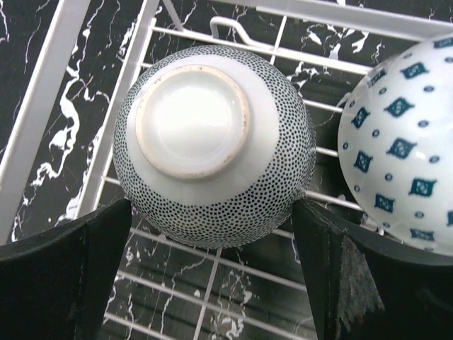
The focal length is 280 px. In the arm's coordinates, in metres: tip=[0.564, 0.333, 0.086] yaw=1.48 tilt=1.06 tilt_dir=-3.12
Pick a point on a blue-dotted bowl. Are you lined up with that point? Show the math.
Blue-dotted bowl: at (395, 132)
Going straight down, the gripper lands at: (211, 203)
Offset right in the picture: about 0.085 m
Offset up in the picture: about 0.029 m
Picture right, in the arm's axes = (cos(yaw), sin(yaw)) = (cos(1.48), sin(1.48)) = (0.091, 0.996)
Picture up, in the arm's axes = (-sin(yaw), cos(yaw)) = (-0.996, 0.091)
Move = offset right * picture right + offset up * picture up = 0.085 * (0.091, 0.996) + 0.029 * (-0.996, 0.091) = (-0.021, 0.087) m
Target = tip + move = (0.564, 0.333) + (-0.021, 0.087) = (0.543, 0.420) m
Distance to move = sqrt((-0.021)^2 + 0.087^2) = 0.089 m
Lined up (within 0.02 m)? 0.089 >= 0.02, so no
